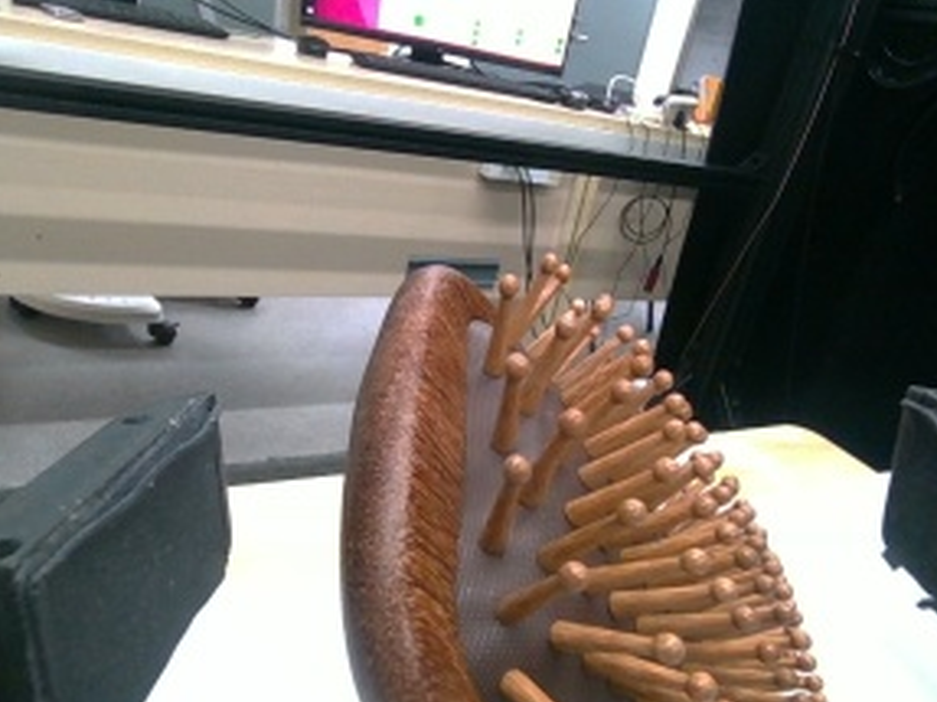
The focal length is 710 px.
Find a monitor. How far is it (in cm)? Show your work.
Pixel: (501, 24)
Endpoints: (334, 29), (569, 29)
Apparent size = 569 - 334 = 235 px
Actual size: about 53.0 cm
Depth = focal length * actual size / apparent size = 710 * 53.0 / 235 = 160.1 cm
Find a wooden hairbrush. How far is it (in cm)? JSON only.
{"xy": [572, 618], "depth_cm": 7.1}
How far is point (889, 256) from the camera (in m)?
1.306
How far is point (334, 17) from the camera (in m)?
1.446
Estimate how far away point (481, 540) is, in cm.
8.0
